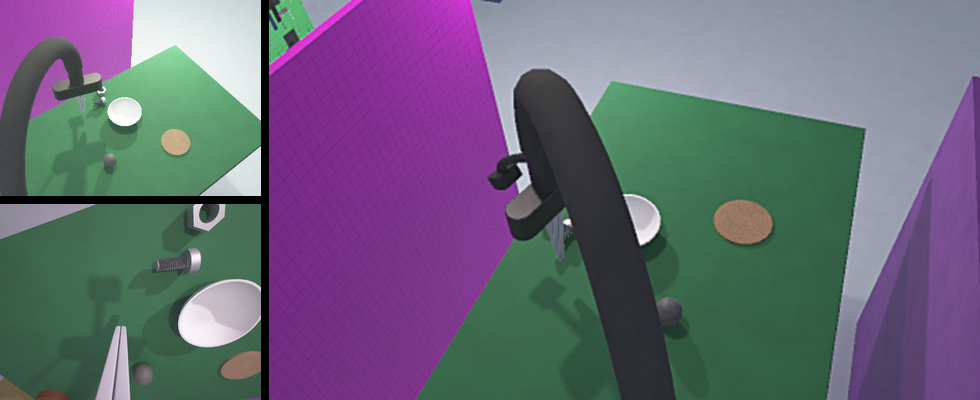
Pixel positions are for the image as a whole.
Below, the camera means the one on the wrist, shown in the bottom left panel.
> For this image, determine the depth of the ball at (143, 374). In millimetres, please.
It's about 243 mm away.
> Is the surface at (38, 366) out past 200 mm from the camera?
Yes
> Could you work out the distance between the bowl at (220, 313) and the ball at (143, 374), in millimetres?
Roughly 185 mm in a straight line.
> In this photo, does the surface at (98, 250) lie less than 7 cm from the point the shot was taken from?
No
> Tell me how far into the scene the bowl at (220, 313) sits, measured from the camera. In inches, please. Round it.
The bowl at (220, 313) sits about 8 in away.
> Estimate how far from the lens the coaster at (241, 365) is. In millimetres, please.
275 mm or so.
